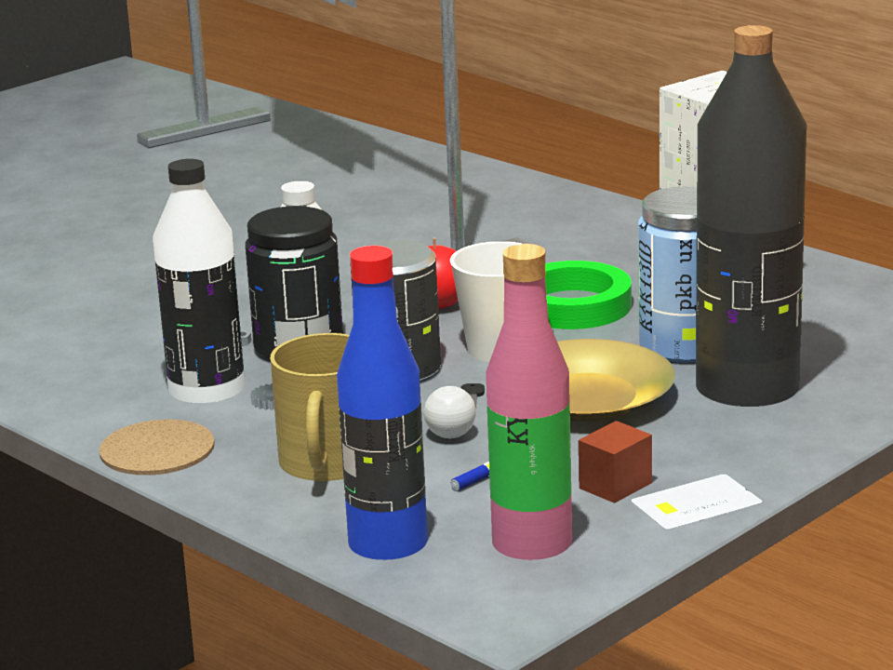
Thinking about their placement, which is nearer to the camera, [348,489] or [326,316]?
[348,489]

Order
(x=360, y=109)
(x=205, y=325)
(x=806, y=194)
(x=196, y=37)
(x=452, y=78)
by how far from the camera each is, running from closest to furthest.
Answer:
(x=205, y=325) → (x=452, y=78) → (x=196, y=37) → (x=806, y=194) → (x=360, y=109)

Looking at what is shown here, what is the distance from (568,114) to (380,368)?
13.489 ft

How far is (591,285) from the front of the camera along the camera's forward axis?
6.669 feet

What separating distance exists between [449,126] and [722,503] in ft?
1.81

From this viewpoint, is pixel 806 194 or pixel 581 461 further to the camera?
pixel 806 194

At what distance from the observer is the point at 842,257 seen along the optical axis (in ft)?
6.86

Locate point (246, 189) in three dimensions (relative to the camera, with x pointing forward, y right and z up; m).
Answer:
(2.340, -0.219, 0.159)

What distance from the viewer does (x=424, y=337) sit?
1.85 meters

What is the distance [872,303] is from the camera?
6.503 ft

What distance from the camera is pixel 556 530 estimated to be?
5.153 ft

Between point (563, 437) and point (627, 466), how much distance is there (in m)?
0.12

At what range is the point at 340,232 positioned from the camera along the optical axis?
86.95 inches

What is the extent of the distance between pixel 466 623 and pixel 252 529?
0.22 meters

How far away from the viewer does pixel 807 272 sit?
2058 mm

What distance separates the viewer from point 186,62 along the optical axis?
6.16m

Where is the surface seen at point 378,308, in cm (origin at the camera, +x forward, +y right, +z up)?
(151.8, -4.8, 1.9)

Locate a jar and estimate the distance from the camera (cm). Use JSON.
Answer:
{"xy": [292, 275], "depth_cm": 187.1}
